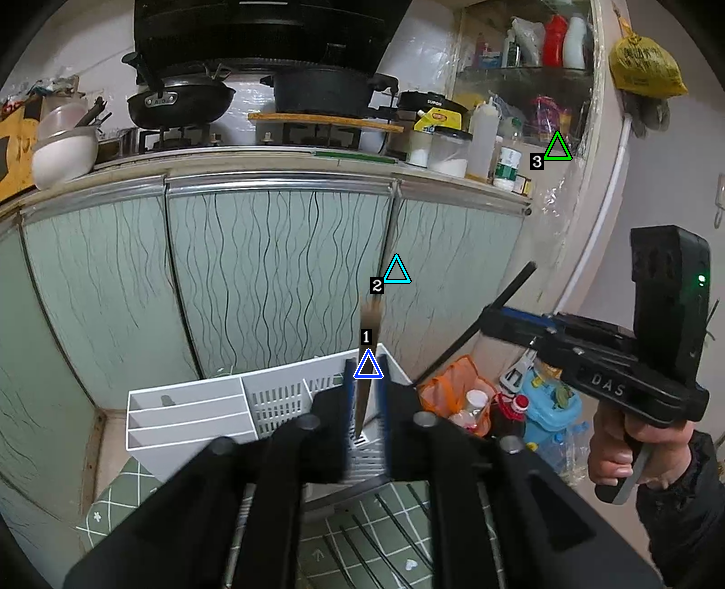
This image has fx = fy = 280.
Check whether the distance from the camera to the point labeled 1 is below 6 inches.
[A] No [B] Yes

[B]

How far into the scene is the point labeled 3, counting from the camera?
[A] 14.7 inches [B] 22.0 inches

[B]

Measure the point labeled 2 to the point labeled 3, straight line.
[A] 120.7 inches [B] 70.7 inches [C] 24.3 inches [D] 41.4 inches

[C]

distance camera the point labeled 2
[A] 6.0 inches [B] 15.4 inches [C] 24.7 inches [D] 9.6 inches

[C]

